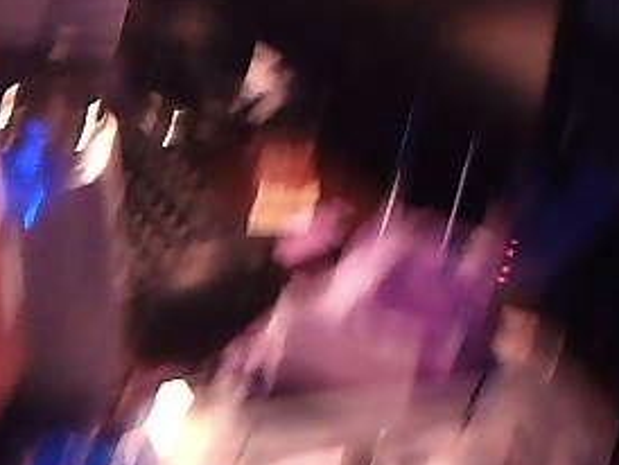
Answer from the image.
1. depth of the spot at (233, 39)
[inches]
approximately 39.7 inches
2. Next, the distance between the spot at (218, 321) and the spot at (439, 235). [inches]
approximately 6.5 inches
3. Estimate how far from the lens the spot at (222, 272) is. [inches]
approximately 29.0 inches
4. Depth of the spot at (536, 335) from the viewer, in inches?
approximately 29.0 inches
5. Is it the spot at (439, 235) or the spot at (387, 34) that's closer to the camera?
the spot at (439, 235)
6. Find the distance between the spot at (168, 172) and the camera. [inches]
approximately 34.4 inches
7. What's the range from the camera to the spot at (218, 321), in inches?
approximately 29.2 inches
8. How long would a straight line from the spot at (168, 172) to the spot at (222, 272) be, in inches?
approximately 6.6 inches
